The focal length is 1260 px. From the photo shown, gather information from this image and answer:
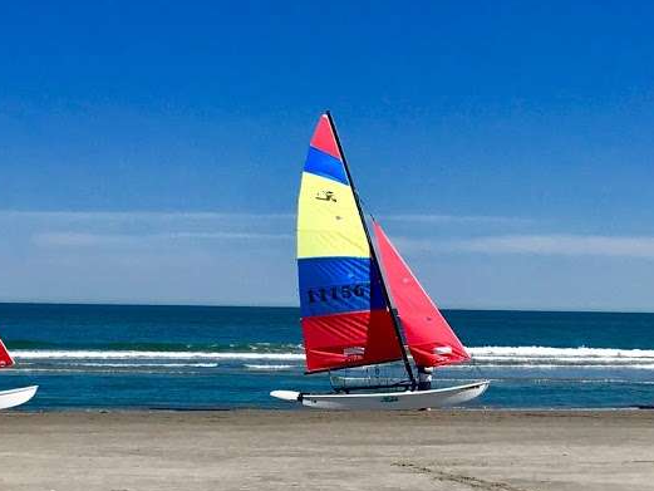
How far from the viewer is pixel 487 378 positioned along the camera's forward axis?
44.5 m

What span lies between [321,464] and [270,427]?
693 centimetres

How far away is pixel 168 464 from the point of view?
1691cm

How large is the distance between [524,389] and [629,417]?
11.1 metres

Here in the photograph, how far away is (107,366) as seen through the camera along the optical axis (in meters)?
48.0

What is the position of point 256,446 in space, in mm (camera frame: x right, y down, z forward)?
(-1114, 3186, 19826)

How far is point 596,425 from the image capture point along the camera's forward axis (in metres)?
25.1

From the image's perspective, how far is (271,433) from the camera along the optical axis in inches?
878

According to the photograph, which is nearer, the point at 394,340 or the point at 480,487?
the point at 480,487

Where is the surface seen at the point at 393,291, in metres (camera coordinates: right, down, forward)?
(1.55, 1.09, 29.46)

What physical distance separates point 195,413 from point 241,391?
8.70 meters

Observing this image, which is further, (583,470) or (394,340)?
(394,340)

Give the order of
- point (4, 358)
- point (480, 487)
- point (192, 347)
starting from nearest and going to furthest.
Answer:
point (480, 487), point (4, 358), point (192, 347)

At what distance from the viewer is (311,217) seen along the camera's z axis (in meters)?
28.8

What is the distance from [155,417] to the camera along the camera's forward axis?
2610 centimetres

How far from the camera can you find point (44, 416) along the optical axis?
2590 cm

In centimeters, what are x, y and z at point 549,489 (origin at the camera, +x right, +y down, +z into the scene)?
(253, 278, 1440)

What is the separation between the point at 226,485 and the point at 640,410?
18.6 metres

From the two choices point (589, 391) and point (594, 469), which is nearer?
point (594, 469)

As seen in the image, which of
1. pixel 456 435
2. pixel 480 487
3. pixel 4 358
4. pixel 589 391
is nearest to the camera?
pixel 480 487

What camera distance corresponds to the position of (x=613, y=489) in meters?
14.4

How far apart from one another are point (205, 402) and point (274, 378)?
10318 mm

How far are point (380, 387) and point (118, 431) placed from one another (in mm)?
7982
